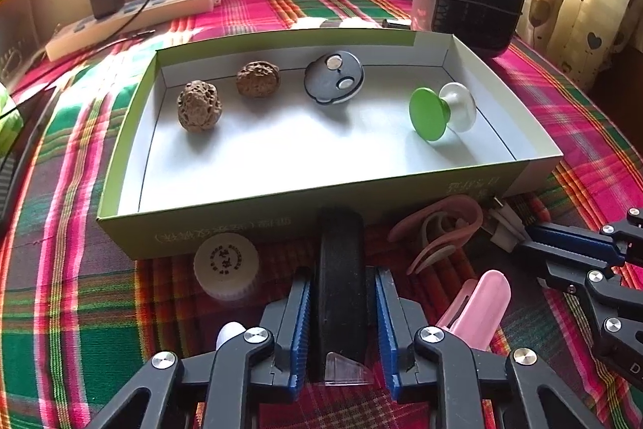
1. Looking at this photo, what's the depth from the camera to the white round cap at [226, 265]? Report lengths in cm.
10.9
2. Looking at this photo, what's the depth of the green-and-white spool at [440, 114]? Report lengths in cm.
16.9
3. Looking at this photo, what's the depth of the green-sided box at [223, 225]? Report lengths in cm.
11.6
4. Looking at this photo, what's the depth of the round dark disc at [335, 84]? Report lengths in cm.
19.0
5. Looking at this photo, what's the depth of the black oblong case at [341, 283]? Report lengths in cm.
10.1
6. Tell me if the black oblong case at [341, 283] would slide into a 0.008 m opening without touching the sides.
No.
